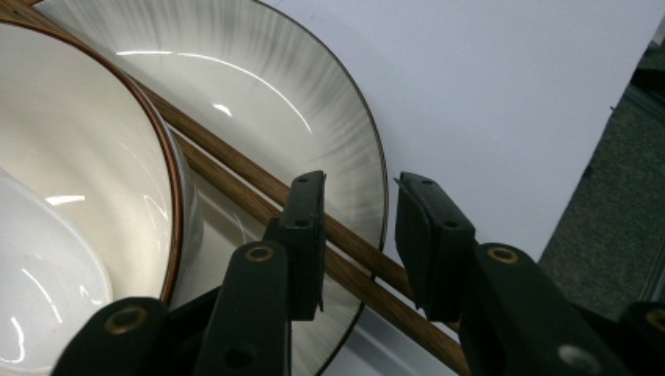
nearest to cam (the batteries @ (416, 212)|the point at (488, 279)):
not found
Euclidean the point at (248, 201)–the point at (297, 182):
2 centimetres
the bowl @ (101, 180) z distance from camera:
12 centimetres
